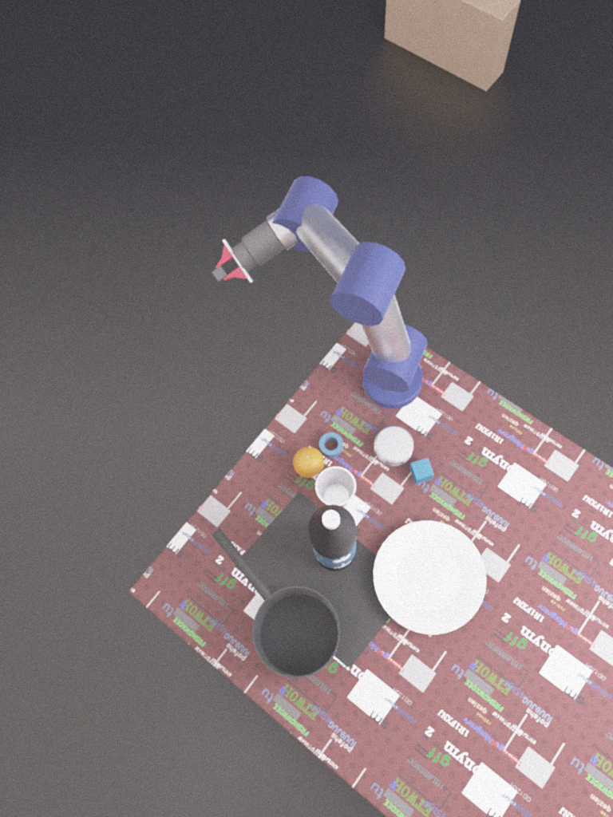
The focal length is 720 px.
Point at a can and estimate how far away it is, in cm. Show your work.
Pixel: (393, 445)
Edge pixels: (374, 445), (413, 445)
Size in the image = 413 - 374 = 39 px
Actual size ≈ 8.3 cm
Depth = focal length · actual size / size in the image = 720 · 8.3 / 39 = 153.2 cm
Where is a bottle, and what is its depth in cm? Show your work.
Pixel: (333, 537)
Edge pixels: (310, 537), (355, 537)
Size in the image = 355 - 310 = 45 px
Actual size ≈ 8.2 cm
Depth = focal length · actual size / size in the image = 720 · 8.2 / 45 = 131.2 cm
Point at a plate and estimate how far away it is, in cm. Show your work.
Pixel: (429, 577)
Edge pixels: (373, 577), (485, 577)
Size in the image = 485 - 373 = 112 px
Actual size ≈ 22.7 cm
Depth = focal length · actual size / size in the image = 720 · 22.7 / 112 = 145.9 cm
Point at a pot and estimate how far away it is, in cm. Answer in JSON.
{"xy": [289, 623], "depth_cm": 148.7}
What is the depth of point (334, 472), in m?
1.535
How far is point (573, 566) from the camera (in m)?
1.498
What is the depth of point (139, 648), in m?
2.247
